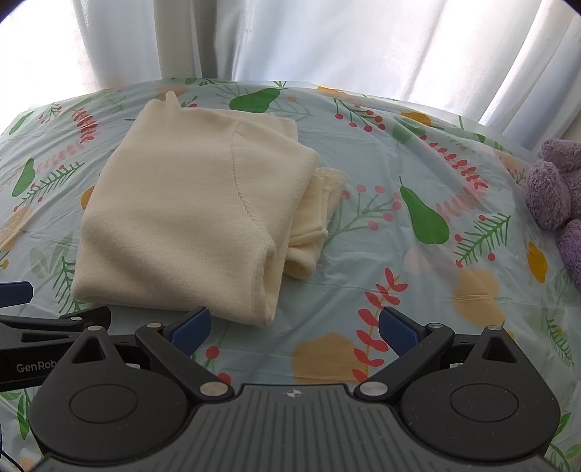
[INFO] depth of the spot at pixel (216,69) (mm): 415
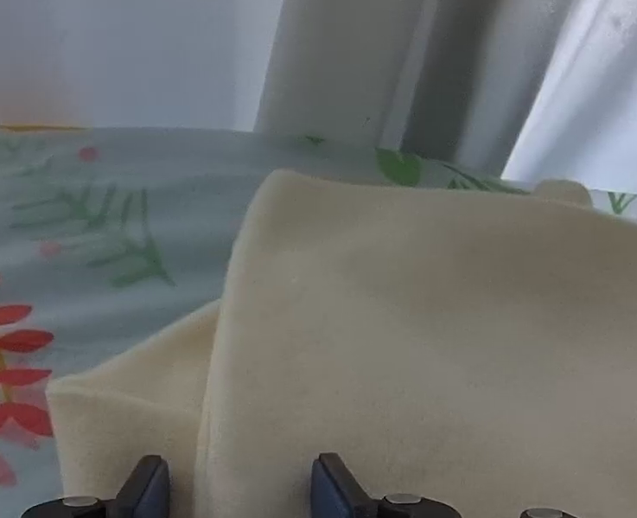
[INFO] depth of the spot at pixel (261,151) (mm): 300
